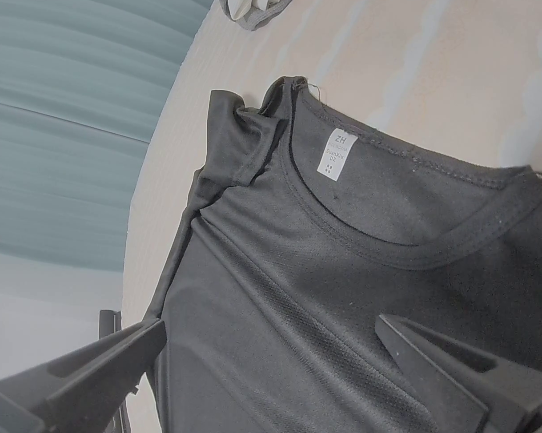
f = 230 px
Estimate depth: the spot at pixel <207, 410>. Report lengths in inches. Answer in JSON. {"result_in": 8.2}
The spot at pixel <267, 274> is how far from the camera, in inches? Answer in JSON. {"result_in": 6.9}
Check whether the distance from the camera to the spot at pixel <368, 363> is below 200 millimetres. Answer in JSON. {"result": true}
